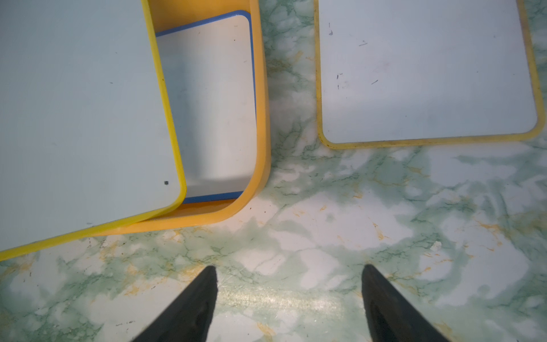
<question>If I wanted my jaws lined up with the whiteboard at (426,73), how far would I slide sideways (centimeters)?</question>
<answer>15.1 cm right</answer>
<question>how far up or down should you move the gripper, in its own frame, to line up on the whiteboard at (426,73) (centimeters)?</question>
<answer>8.1 cm up</answer>
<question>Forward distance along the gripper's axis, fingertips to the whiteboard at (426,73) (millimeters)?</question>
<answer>163 mm</answer>
